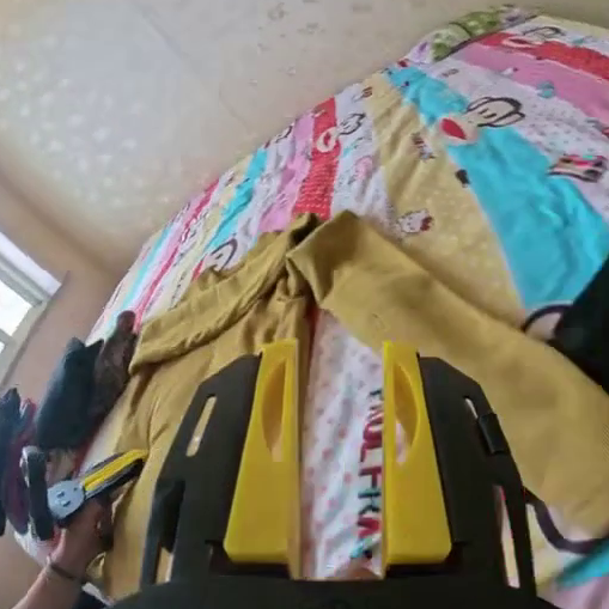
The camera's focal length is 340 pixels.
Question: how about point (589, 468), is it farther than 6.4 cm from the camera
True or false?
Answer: True.

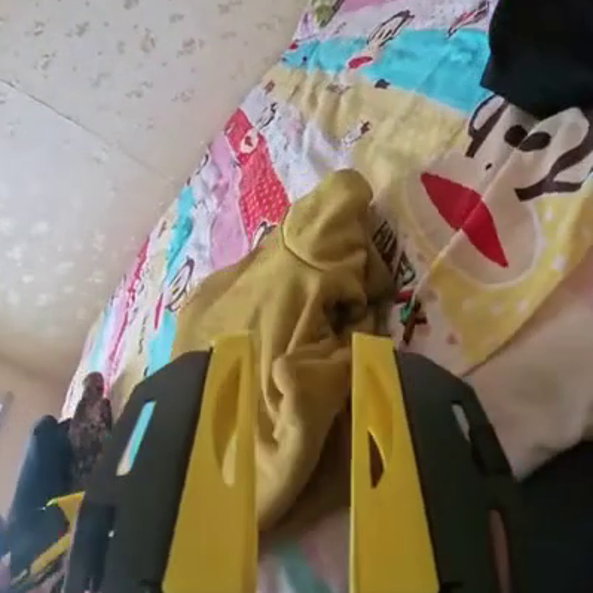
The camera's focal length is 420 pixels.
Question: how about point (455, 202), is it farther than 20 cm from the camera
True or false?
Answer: True.

